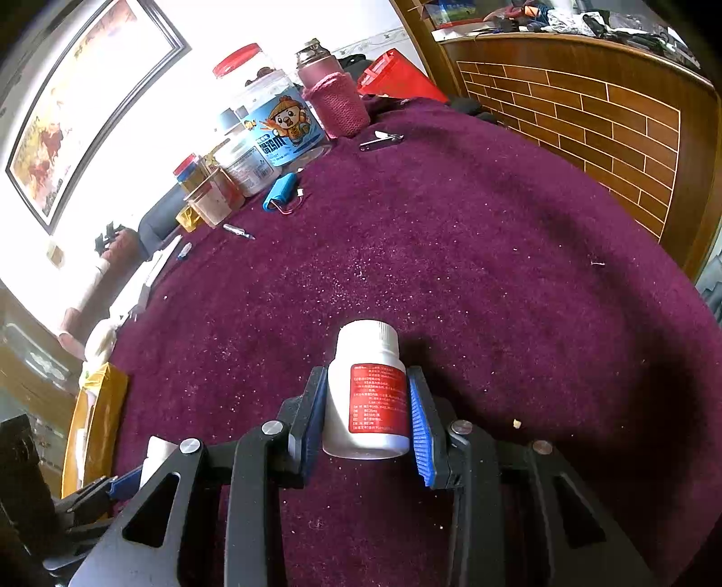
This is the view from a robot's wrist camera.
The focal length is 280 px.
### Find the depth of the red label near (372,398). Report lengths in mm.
The depth is 95 mm.

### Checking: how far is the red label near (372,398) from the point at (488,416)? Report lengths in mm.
Somewhere around 52 mm.

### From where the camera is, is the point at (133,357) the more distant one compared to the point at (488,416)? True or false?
True.

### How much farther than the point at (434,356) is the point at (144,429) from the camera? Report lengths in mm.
Approximately 73 mm.

